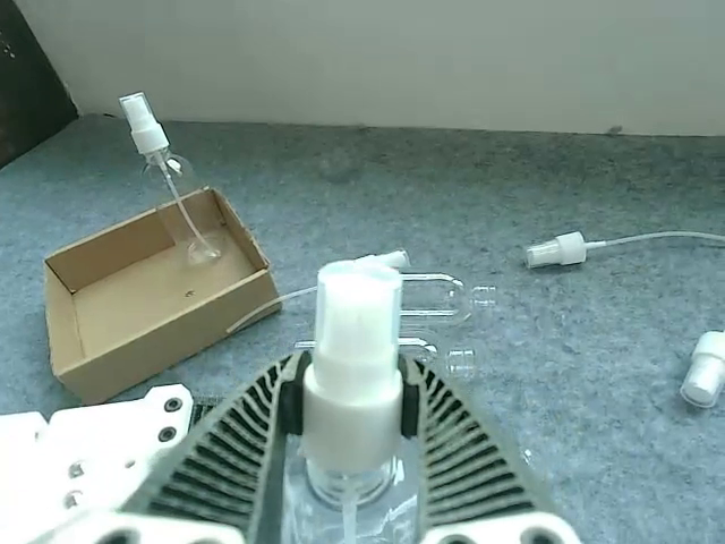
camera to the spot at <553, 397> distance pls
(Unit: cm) 30.5 cm or so.
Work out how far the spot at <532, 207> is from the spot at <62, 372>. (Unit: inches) approx 14.5 in
